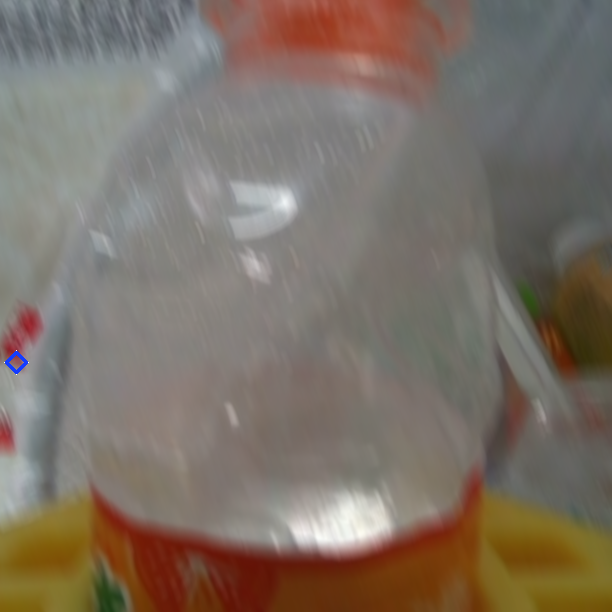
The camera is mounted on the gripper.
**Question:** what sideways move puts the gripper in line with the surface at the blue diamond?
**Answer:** Approximately 24.4cm left.

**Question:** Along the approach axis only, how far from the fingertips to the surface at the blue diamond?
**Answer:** That'd be 31.1cm.

